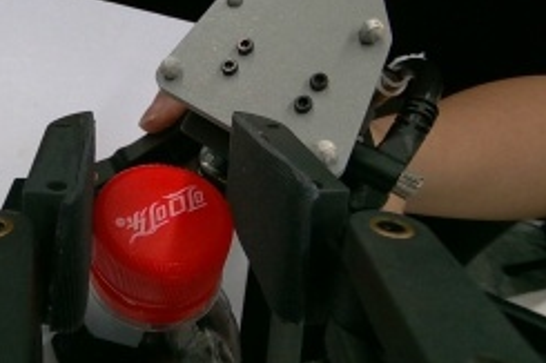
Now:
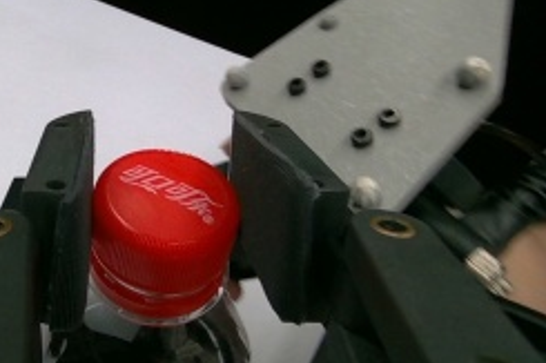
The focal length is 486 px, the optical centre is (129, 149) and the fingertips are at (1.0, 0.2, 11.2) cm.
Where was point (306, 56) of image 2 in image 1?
[227, 36]
